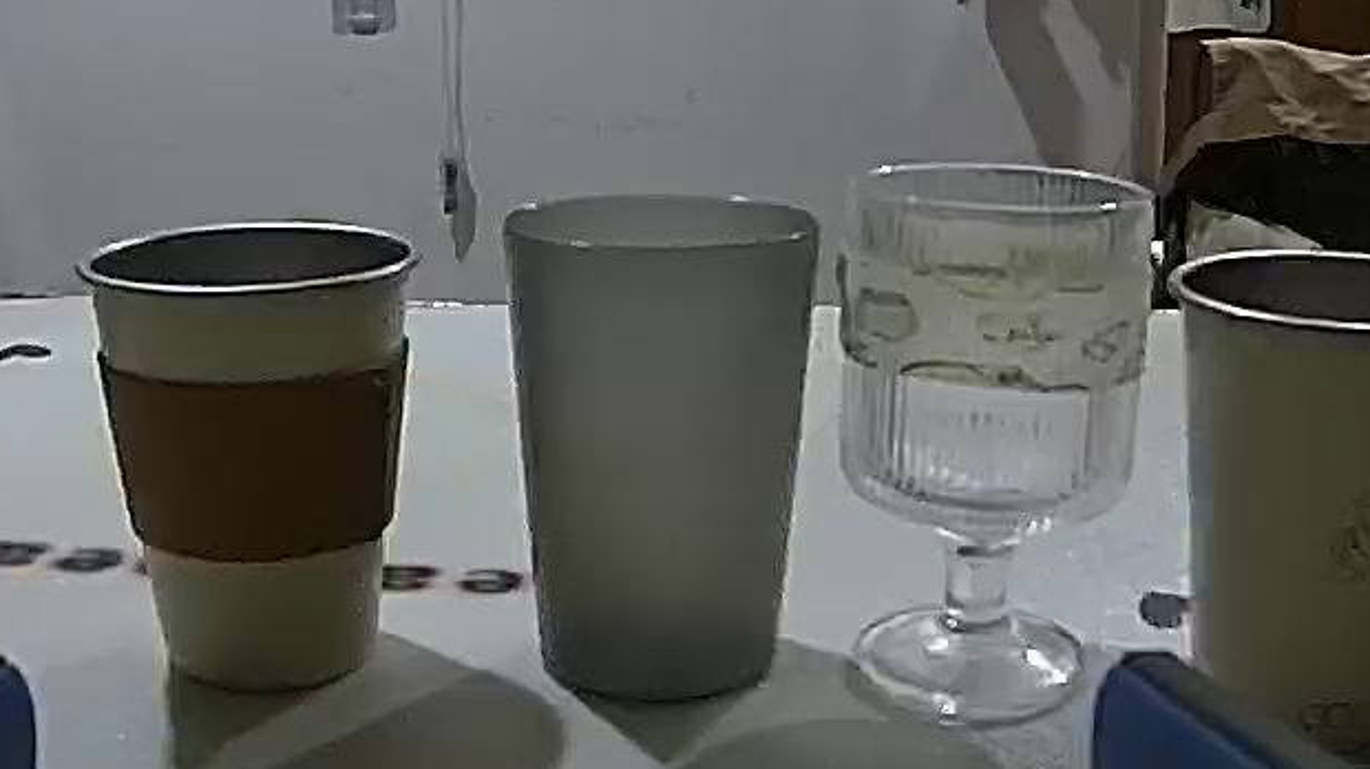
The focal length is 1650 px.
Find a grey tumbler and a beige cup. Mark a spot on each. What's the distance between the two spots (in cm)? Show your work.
Grey tumbler: pixel (657, 314), depth ~ 35.7 cm
Beige cup: pixel (253, 345), depth ~ 36.1 cm
Offset across the image ~ 9.0 cm
Depth offset = 36.1 - 35.7 = 0.4 cm
Straight-line distance = sqrt(offset across the image**2 + depth offset**2) = sqrt(9.0**2 + 0.4**2) = 9.0 cm
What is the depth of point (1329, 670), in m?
0.331
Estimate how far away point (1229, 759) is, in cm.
10.5
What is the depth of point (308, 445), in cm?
37.0
